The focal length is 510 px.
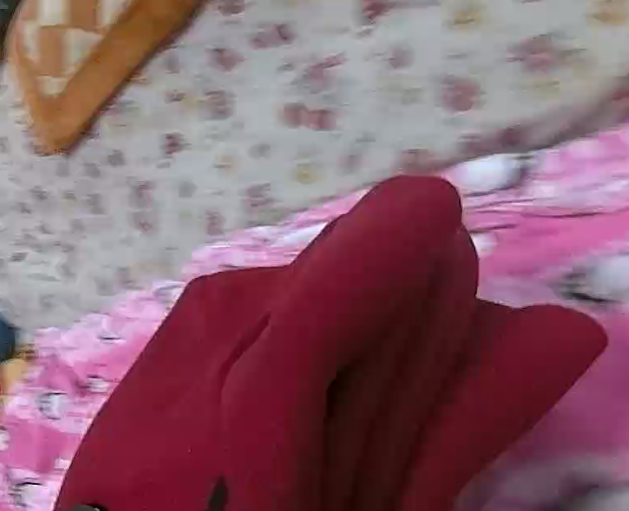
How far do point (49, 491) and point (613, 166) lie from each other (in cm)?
69.3

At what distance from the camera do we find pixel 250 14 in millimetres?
411

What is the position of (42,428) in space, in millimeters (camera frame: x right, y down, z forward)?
(-401, 234, 622)

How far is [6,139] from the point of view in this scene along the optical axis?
0.663 metres

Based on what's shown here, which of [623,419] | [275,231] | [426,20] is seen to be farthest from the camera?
[275,231]

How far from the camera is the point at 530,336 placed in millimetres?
112

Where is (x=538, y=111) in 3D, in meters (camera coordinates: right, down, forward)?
(0.133, -0.093, 0.275)

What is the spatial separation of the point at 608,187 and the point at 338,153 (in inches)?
7.71

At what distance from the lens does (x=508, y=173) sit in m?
0.292

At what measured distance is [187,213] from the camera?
1.636 ft

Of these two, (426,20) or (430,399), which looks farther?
(426,20)

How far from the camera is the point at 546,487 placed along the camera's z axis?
0.493 ft

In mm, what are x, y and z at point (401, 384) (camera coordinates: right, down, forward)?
(19, 28, 105)

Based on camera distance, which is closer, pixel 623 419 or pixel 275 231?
pixel 623 419

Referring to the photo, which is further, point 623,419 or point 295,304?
point 623,419

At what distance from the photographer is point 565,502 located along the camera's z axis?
0.462 ft

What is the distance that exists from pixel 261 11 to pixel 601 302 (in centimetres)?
35.5

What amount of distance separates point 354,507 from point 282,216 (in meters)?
0.329

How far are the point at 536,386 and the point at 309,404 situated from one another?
0.055 m

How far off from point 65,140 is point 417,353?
0.603 m

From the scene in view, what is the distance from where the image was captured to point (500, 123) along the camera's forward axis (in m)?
0.292

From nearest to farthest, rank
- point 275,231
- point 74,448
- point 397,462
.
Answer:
point 397,462
point 275,231
point 74,448

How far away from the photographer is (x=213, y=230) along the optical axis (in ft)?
1.546
